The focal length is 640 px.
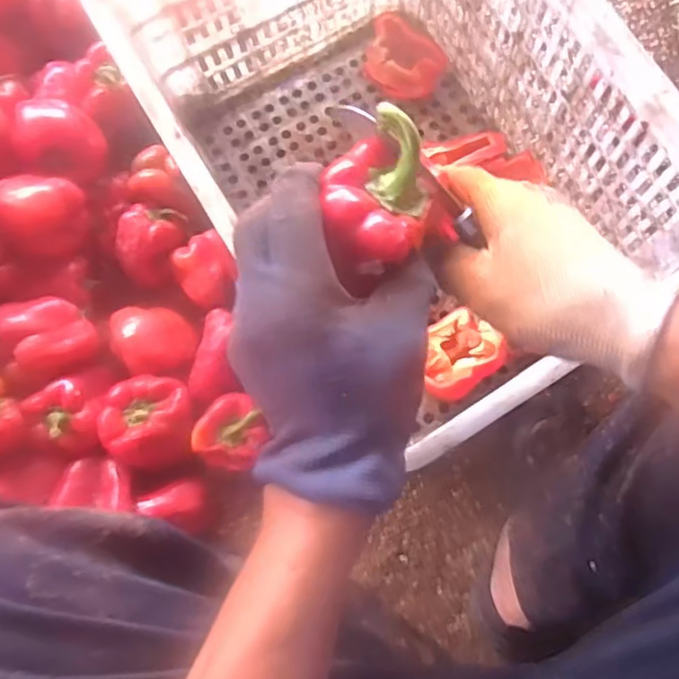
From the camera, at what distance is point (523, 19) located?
0.569m

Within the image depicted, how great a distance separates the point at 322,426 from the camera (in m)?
0.302

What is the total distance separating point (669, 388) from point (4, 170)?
66.9 centimetres

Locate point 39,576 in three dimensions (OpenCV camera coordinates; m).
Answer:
(-0.139, 0.111, 0.338)

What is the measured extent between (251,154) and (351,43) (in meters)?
0.188

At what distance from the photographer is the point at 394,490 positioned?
316 millimetres

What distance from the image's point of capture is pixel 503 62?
642mm

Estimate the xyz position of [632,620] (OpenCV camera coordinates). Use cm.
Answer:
(17.1, 16.0, 36.1)

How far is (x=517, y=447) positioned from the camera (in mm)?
646

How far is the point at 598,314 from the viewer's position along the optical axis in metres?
0.286

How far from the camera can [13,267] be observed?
0.680 metres

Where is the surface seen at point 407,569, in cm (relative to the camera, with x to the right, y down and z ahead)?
(8.0, 24.5, 70.6)

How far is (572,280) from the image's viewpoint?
291 mm

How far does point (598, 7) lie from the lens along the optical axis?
48.8 cm
